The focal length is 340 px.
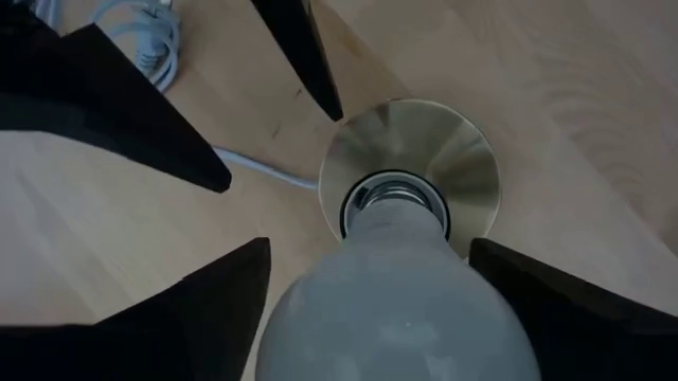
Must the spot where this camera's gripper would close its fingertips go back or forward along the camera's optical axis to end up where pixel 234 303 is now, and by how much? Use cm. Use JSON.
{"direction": "back", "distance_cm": 3.2}

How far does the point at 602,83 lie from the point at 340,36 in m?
0.130

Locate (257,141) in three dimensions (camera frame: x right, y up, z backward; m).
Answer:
(-0.051, 0.032, -0.211)

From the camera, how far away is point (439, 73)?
17.7cm

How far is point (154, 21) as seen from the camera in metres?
0.211

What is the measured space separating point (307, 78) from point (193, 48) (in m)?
0.146

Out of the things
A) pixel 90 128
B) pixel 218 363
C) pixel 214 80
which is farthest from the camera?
pixel 214 80

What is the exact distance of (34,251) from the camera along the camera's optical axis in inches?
11.11

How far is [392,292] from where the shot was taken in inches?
2.36

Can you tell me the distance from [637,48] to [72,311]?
417mm

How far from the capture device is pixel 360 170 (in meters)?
0.189

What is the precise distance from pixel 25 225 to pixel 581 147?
39.6 centimetres

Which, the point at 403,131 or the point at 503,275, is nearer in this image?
the point at 503,275

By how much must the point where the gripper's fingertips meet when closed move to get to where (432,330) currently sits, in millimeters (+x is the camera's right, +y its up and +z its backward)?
(5, -3, 53)

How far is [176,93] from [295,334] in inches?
8.14

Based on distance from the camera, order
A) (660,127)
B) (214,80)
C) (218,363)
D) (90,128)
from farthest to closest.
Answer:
1. (214,80)
2. (660,127)
3. (90,128)
4. (218,363)

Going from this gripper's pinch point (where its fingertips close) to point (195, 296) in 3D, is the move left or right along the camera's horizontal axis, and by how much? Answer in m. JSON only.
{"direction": "left", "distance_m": 0.039}

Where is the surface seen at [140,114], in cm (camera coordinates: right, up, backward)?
(-6.6, 2.6, -11.1)

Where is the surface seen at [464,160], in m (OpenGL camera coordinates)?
(0.064, 0.017, -0.177)

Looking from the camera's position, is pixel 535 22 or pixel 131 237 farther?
pixel 131 237

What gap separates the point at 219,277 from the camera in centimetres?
7.6

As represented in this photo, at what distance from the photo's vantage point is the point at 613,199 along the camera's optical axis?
16.7cm

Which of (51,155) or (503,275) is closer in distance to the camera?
(503,275)

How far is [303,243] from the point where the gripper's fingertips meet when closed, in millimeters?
113

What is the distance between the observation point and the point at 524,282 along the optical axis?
0.082 meters

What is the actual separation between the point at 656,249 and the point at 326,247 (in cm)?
17.0

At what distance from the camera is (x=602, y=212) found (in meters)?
0.170
